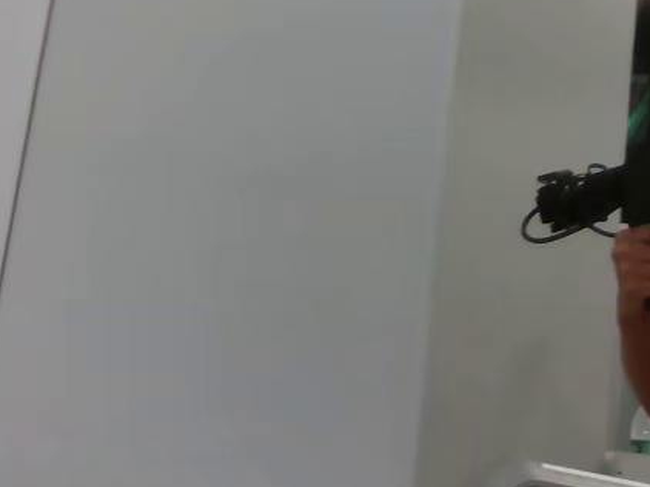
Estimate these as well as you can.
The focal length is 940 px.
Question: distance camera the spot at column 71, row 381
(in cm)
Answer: 84.7

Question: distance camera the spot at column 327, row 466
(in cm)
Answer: 84.4

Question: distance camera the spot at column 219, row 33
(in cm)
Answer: 91.8

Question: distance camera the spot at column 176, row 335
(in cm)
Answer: 86.0

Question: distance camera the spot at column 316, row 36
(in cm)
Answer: 92.3

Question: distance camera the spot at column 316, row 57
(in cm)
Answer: 91.9

